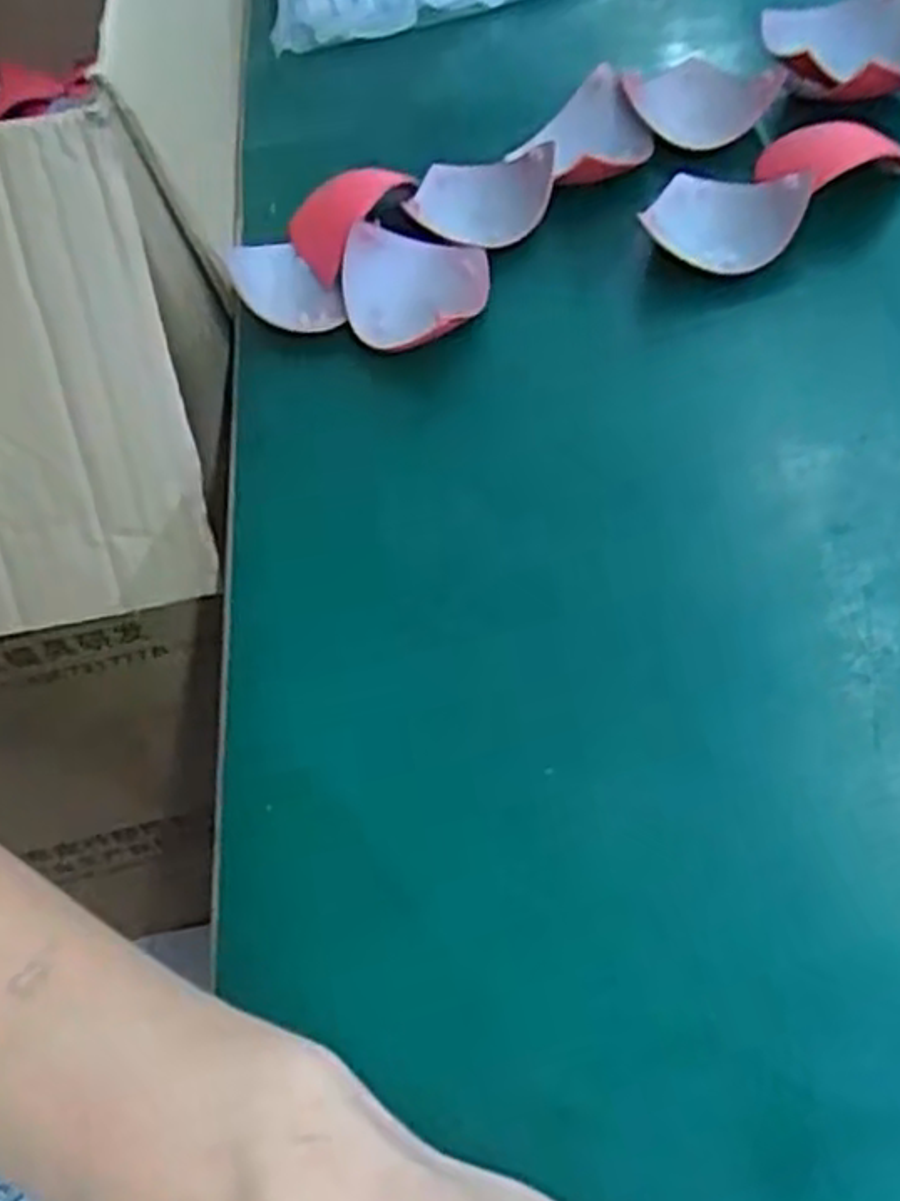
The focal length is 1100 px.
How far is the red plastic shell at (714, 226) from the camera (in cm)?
42.3
